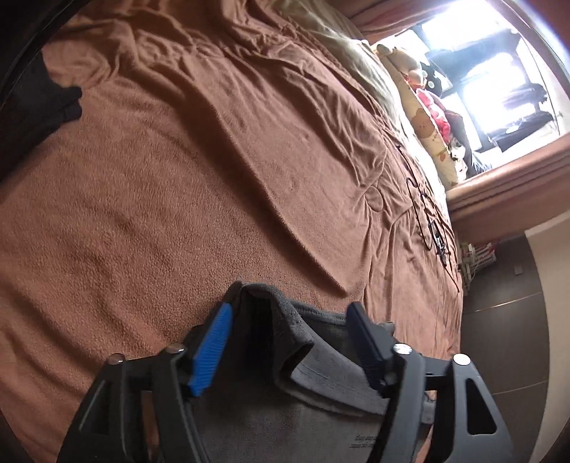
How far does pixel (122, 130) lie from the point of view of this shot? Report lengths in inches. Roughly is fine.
5 inches
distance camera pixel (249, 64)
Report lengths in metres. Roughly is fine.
0.27 metres
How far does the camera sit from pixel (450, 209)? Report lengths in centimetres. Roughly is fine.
132 centimetres
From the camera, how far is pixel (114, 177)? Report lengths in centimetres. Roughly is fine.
12 centimetres
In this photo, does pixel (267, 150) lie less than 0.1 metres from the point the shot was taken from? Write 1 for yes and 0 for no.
0
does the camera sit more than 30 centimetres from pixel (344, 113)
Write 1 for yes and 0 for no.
1
